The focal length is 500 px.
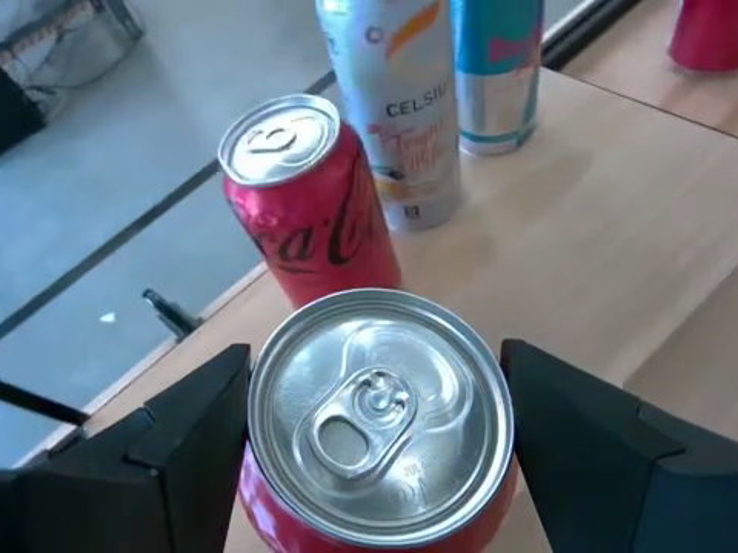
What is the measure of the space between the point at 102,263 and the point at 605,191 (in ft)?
5.86

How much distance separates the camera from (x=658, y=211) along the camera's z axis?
0.960 ft

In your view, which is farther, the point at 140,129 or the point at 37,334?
the point at 140,129

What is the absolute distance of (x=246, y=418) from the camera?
0.10 m

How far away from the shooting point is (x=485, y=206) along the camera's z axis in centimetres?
32.0

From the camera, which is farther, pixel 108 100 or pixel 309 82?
pixel 108 100

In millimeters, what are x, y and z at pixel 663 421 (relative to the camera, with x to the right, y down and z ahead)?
(41, 20, 72)

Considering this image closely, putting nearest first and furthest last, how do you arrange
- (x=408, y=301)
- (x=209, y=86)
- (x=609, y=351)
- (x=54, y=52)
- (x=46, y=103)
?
(x=408, y=301)
(x=609, y=351)
(x=209, y=86)
(x=46, y=103)
(x=54, y=52)

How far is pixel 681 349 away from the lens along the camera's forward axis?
0.29 metres

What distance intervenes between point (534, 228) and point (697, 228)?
83mm

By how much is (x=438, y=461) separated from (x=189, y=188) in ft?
6.22

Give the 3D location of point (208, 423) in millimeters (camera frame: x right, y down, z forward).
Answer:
(-25, 23, 75)

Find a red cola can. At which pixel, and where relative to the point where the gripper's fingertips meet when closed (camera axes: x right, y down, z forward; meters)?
(303, 194), offset (-0.028, -0.053, 0.088)

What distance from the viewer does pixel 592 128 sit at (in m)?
0.34

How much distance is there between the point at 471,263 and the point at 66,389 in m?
1.57

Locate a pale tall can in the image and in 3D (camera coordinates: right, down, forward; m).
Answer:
[397,106], at (0.013, -0.080, 0.237)

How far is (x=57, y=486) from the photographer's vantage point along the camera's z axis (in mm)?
40

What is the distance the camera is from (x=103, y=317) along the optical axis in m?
1.58

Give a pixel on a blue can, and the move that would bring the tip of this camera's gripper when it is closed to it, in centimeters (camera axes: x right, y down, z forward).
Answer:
[497,69], offset (7.0, -13.6, 17.5)

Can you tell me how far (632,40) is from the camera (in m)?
0.44
